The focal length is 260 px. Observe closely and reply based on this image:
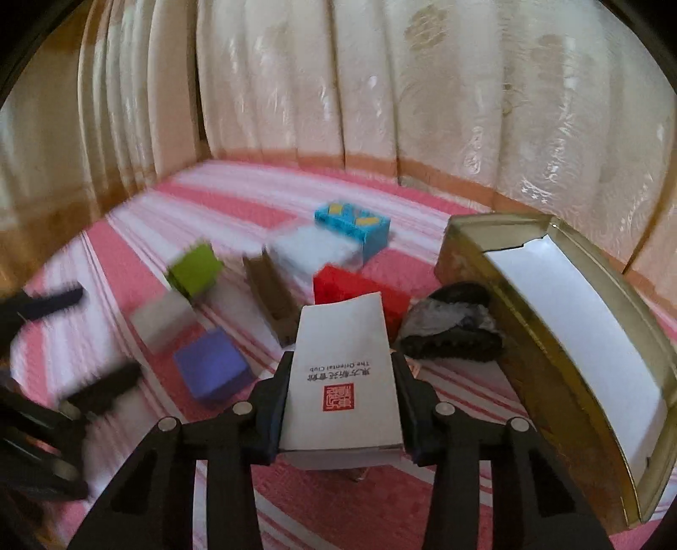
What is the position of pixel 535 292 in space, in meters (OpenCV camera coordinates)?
(0.188, 0.001, 0.202)

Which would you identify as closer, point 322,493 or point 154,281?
point 322,493

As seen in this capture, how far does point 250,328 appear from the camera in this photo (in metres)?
0.180

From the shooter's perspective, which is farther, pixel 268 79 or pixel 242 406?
pixel 268 79

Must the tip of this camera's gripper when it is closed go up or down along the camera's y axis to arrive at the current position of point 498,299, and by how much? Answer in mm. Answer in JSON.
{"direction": "up", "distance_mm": 31}

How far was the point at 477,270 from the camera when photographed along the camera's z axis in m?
0.166

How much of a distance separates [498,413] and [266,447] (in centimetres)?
14.2

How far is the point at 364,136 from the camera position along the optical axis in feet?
1.130

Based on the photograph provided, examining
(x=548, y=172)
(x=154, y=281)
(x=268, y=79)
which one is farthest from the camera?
(x=268, y=79)

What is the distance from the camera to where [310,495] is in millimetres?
101

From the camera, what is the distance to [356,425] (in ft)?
0.247

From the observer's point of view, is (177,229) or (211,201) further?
(211,201)

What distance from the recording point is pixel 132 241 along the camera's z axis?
0.904 ft

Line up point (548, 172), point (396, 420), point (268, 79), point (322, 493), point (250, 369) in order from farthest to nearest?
point (268, 79) → point (548, 172) → point (250, 369) → point (322, 493) → point (396, 420)

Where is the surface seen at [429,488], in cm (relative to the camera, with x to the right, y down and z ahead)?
(4.6, 10.4, 10.2)

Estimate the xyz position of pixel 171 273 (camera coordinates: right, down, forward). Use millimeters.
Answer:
(-133, -14, 171)

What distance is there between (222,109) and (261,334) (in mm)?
536

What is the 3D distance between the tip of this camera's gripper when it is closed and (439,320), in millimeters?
63

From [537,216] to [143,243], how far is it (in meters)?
0.497

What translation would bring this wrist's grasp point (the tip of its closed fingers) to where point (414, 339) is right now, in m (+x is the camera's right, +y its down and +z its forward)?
(0.041, -0.008, 0.017)

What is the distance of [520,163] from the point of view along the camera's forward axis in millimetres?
262

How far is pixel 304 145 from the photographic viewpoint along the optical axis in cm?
41.3

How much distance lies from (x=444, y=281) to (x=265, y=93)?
456 millimetres

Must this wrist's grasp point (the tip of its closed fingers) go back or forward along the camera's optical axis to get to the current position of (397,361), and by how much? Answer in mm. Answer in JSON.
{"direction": "back", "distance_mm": 29}

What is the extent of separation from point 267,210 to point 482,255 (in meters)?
0.258

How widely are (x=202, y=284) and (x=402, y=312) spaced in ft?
0.483

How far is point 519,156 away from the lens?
25.7 cm
